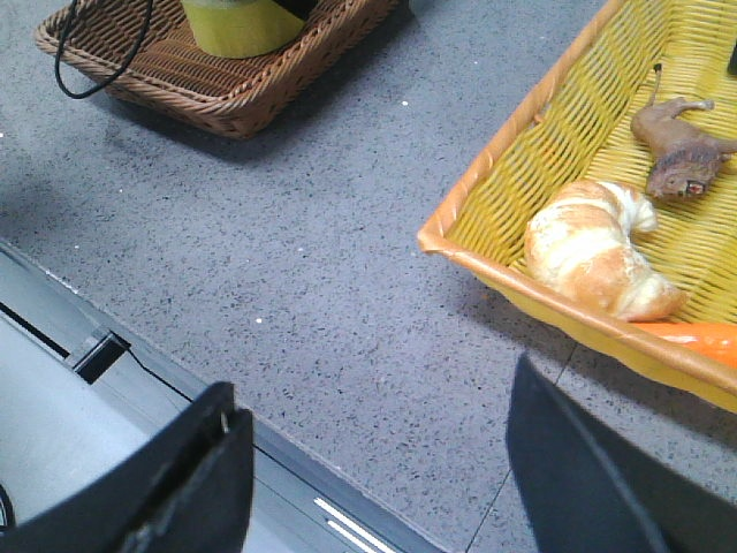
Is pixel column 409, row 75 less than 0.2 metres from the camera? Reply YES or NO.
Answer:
NO
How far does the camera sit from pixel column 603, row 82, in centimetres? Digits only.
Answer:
42.9
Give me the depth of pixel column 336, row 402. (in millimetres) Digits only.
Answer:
329
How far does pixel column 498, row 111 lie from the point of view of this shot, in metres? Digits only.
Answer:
0.480
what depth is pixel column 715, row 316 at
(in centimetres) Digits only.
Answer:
33.4
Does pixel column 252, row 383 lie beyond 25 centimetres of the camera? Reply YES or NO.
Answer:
YES
